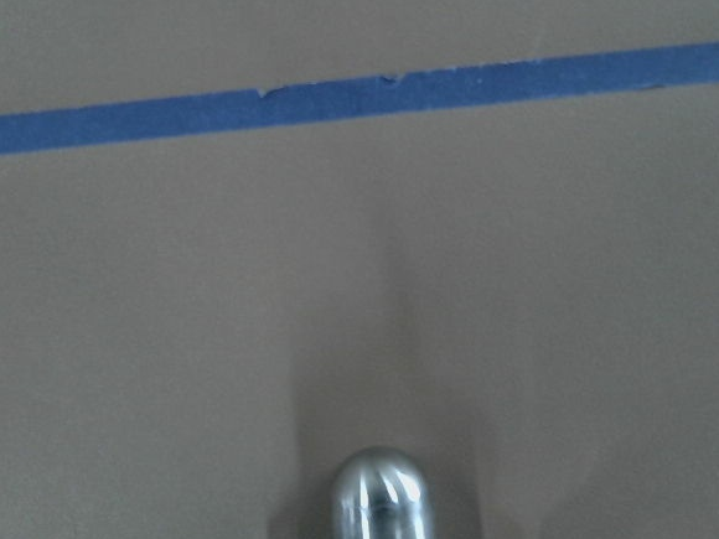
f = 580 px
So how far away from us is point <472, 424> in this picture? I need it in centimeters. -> That's 14.9 centimeters.
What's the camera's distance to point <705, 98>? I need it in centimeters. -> It's roughly 14.3 centimeters from the lens.
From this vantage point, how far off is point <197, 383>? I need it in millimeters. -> Depth: 149 millimeters.
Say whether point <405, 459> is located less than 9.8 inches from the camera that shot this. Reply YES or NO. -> YES.
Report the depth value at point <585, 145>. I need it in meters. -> The depth is 0.144 meters.
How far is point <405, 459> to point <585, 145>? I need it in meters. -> Approximately 0.091 meters.
